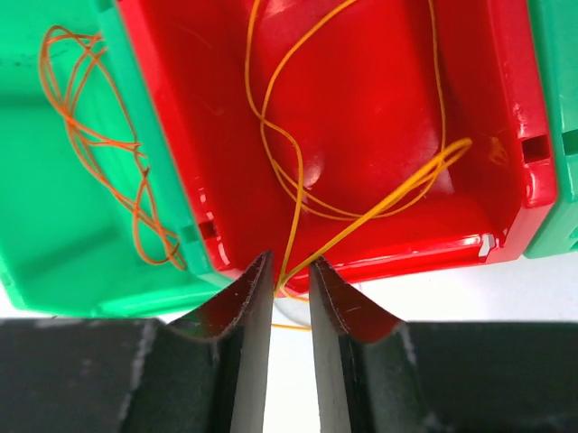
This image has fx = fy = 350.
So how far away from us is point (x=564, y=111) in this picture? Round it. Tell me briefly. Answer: Seen from the camera, point (x=564, y=111) lies at a depth of 0.10 m.
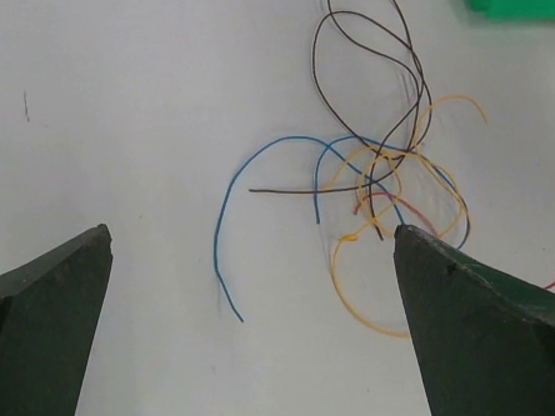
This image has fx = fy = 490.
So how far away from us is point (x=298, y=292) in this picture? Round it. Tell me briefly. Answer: Seen from the camera, point (x=298, y=292) lies at a depth of 0.39 m.
